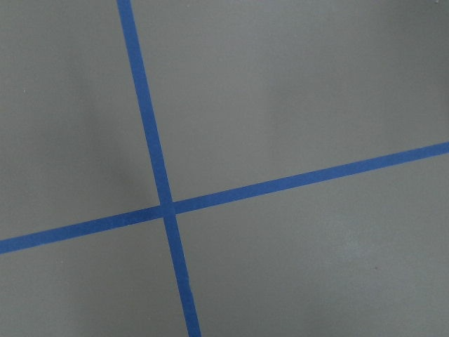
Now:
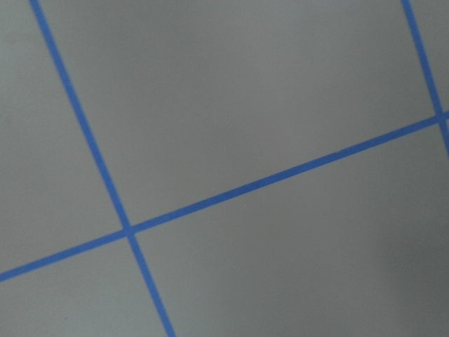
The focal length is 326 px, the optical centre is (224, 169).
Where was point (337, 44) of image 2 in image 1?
[39, 59]
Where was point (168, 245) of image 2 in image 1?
out of view
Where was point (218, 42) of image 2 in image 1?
out of view
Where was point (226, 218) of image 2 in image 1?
out of view
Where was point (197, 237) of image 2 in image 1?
out of view
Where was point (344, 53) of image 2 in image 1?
[48, 74]
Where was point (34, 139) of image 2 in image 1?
out of view
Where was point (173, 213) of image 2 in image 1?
out of view
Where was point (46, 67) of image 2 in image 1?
out of view
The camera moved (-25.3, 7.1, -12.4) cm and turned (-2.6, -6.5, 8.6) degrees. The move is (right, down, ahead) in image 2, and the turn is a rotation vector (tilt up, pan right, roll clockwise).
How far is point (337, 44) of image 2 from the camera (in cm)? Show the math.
Match in image 1: (39, 59)
Lens distortion: small
Corrected for the turn = (39, 59) rotated by (2.6, 6.5, -8.6) degrees = (68, 74)
Shift in x = 68 - 337 = -269 px
Pixels from centre = 68 - 224 = -156 px
Depth = (focal length · move right - pixels from centre · move ahead) / shift = (326 · (-25.3) - (-156) · (-12.4)) / (-269) = (-8247.8 - 1934.4) / (-269) = -10182.2 / (-269) = 37.9 cm
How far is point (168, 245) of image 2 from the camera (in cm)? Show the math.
Match in image 1: out of view, so can't triangulate
Depth by eye ≈ 38.5 cm
